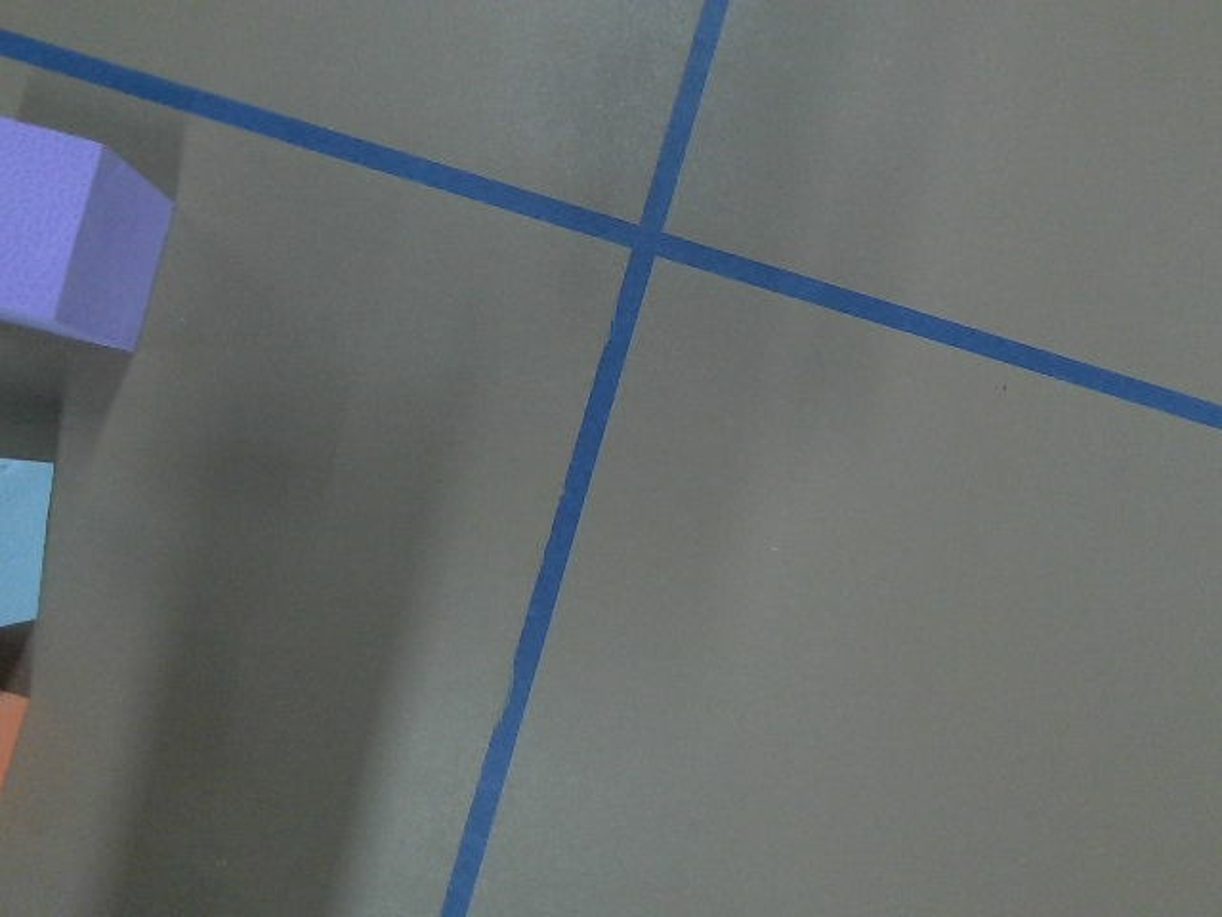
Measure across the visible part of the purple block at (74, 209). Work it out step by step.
True span ≈ 6.2 cm
Endpoints: (45, 329), (92, 142)
Span in pixels = sqrt((92 - 45)^2 + (329 - 142)^2) = 193 px
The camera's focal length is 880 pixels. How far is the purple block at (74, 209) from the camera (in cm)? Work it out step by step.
Distance from the camera = focal length * true span / span in pixels = 880 * 6.2 / 193 = 28.3 cm
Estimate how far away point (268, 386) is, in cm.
34.2
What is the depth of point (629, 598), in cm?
35.3
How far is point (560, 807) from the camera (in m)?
0.35
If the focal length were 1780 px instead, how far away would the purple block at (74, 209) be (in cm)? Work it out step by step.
Distance from the camera = focal length * true span / span in pixels = 1780 * 6.2 / 193 = 57.2 cm
